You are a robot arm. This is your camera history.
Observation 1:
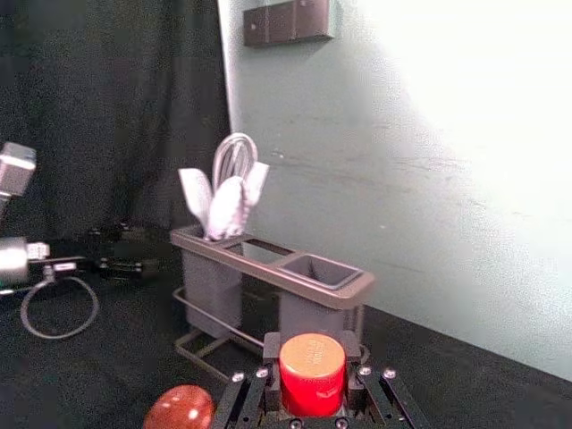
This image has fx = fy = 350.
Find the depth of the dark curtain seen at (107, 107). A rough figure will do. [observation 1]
~83 cm
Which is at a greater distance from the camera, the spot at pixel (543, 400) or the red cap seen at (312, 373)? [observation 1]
the spot at pixel (543, 400)
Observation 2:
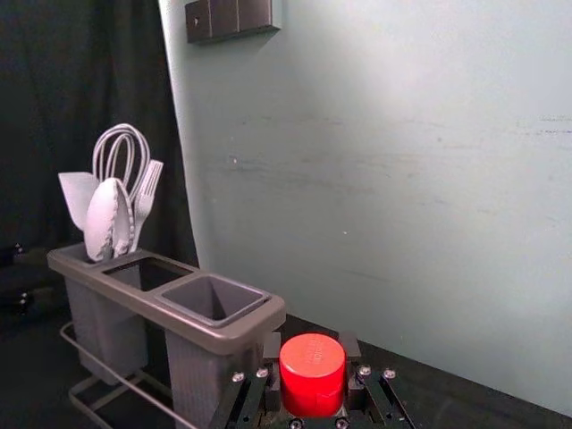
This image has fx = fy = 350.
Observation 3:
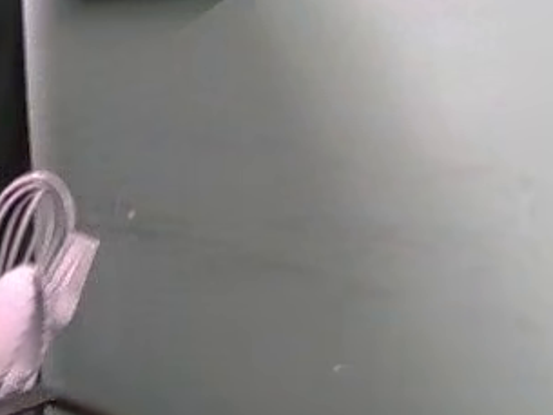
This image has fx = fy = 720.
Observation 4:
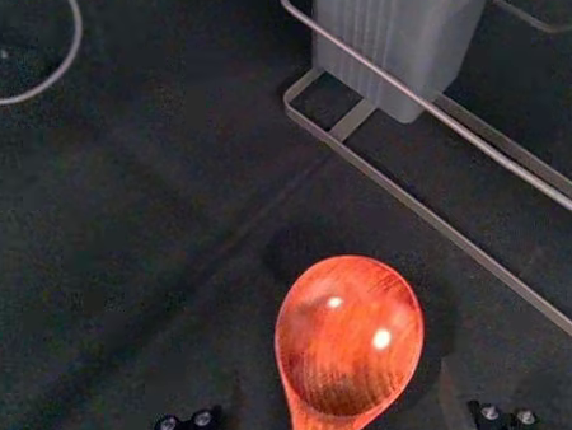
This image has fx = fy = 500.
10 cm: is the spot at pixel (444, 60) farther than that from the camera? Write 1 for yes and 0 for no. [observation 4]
1
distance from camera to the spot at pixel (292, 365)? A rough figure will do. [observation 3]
~88 cm
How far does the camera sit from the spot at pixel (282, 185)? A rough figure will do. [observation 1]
~102 cm
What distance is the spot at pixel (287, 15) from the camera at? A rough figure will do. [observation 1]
~82 cm
